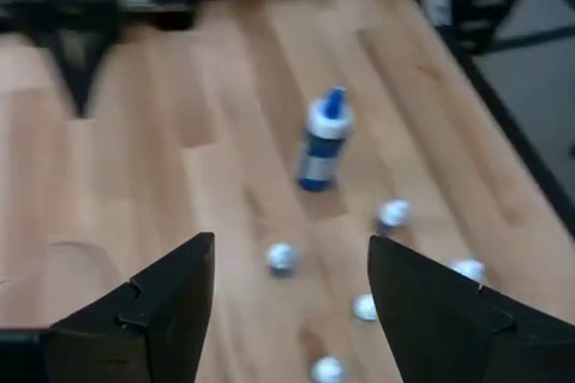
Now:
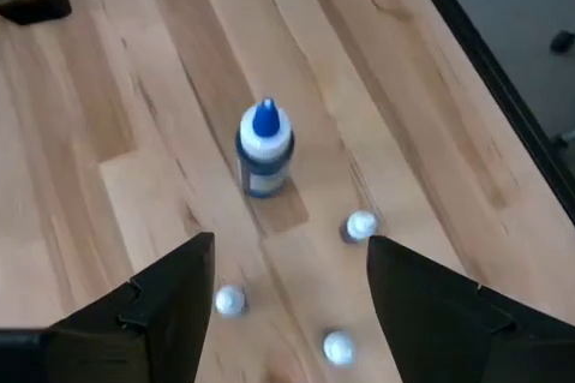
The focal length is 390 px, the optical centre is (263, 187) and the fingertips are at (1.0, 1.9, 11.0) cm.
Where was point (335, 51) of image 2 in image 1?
[380, 93]
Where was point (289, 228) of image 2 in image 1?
[332, 217]
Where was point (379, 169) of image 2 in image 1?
[410, 184]
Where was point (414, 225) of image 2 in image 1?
[436, 230]
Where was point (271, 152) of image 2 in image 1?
[333, 132]
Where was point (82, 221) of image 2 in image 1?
[164, 191]
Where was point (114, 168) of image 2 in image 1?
[195, 154]
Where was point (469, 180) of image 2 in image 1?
[487, 202]
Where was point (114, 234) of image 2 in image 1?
[186, 206]
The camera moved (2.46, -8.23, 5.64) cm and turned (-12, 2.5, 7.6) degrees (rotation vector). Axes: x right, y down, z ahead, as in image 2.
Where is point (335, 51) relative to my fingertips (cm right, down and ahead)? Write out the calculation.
Same point in image 1: (380, 93)
Lens distortion: small
Without the rotation = (380, 93) rotated by (12, -2.5, -7.6) degrees = (350, -13)
Shift in y = -13 − 51 = -64 px
Pixels from centre = -13 − 187 = -200 px
Depth = (focal length × move down − pixels from centre × move ahead) ÷ shift = (390 × (-8.23) − (-200) × 5.64) ÷ (-64) = (-3209.7 − (-1128)) ÷ (-64) = -2081.7 ÷ (-64) = 32.5 cm
Right of the camera = (x − centre x) × depth ÷ focal length = (335 − 263) × 32.5 ÷ 390 = 6.0 cm
Down from the camera = (y − centre y) × depth ÷ focal length = (51 − 187) × 32.5 ÷ 390 = -11.3 cm
Offset = (right, down, depth) − fingertips = (6.0, -11.3, 32.5) − (1.0, 1.9, 11.0) = (5.0, -13.2, 21.5) cm
Between the fingers? no
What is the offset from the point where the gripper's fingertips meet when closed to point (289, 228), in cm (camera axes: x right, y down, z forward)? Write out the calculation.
Same point in image 1: (332, 217)
Lens distortion: small
Without the rotation = (332, 217) rotated by (12, -2.5, -7.6) degrees = (313, 127)
Shift in y = 127 − 228 = -101 px
Pixels from centre = 127 − 187 = -60 px
Depth = (focal length × move down − pixels from centre × move ahead) ÷ shift = (390 × (-8.23) − (-60) × 5.64) ÷ (-101) = (-3209.7 − (-338.4)) ÷ (-101) = -2871.3 ÷ (-101) = 28.4 cm
Right of the camera = (x − centre x) × depth ÷ focal length = (289 − 263) × 28.4 ÷ 390 = 1.9 cm
Down from the camera = (y − centre y) × depth ÷ focal length = (228 − 187) × 28.4 ÷ 390 = 3.0 cm
Offset = (right, down, depth) − fingertips = (1.9, 3.0, 28.4) − (1.0, 1.9, 11.0) = (0.9, 1.1, 17.4) cm
Between the fingers? no
